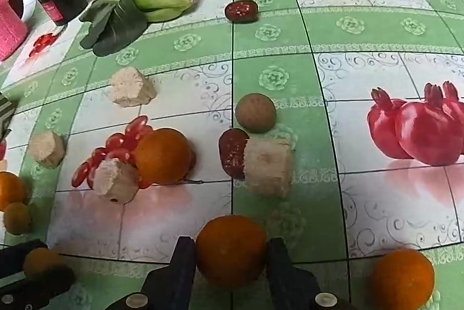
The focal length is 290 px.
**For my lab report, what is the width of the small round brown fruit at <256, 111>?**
2.3 cm.

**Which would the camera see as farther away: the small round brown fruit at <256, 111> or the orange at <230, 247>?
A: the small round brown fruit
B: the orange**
A

